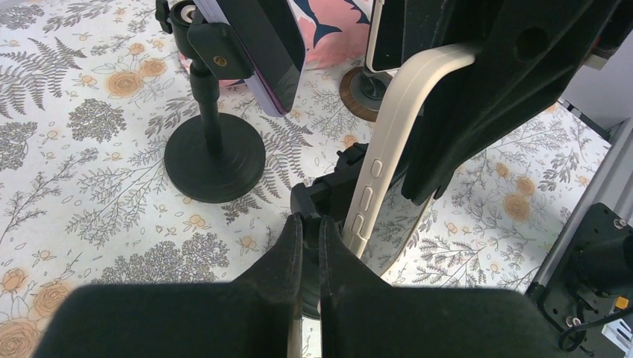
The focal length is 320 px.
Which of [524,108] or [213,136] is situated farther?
[213,136]

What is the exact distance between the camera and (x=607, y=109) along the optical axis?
55.7 centimetres

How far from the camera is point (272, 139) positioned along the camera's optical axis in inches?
15.74

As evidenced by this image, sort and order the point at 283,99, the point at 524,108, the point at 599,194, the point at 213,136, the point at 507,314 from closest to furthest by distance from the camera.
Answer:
the point at 507,314 → the point at 524,108 → the point at 283,99 → the point at 213,136 → the point at 599,194

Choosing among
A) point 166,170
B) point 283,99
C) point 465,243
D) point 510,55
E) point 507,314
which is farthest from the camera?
point 465,243

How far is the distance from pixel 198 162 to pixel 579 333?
470mm

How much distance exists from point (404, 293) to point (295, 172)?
357 millimetres

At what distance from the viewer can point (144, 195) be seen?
34.4 centimetres

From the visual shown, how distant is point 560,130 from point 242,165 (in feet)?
1.613

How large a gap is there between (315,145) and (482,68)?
310 mm

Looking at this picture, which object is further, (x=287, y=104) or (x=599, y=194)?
(x=599, y=194)

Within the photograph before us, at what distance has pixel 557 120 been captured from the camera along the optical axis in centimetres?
50.8

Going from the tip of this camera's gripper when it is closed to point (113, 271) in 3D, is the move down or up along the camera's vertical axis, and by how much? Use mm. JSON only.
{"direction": "down", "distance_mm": 68}

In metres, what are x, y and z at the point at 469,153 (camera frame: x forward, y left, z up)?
(0.145, -0.069, 0.013)

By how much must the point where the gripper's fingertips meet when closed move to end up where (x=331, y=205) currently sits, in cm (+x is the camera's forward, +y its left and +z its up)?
(0.4, -0.9, 0.8)

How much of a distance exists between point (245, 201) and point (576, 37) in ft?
1.031

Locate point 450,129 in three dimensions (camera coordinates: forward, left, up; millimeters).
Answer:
(120, -50, 20)

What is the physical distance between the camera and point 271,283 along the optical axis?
2.99 inches

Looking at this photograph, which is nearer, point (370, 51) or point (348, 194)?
point (348, 194)

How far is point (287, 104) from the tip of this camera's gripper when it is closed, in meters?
0.117

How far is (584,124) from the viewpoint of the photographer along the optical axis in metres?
0.517

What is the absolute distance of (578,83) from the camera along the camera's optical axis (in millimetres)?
555

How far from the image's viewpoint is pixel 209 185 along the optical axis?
1.138 ft

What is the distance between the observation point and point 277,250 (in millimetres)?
101

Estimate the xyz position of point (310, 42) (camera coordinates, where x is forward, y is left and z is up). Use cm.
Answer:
(41.4, 0.9, 18.2)

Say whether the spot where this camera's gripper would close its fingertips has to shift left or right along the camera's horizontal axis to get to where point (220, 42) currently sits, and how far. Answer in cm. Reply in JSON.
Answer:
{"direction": "left", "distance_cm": 4.9}

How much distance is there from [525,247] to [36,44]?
0.663 m
